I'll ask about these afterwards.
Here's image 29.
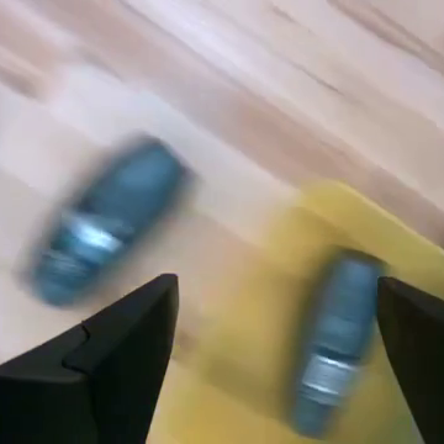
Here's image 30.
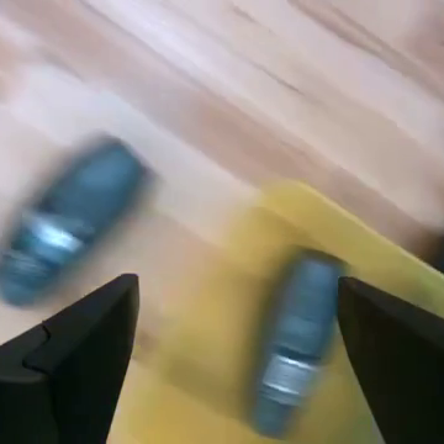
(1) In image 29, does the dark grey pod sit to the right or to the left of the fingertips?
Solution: Left.
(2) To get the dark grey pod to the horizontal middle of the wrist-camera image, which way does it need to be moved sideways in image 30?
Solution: Right.
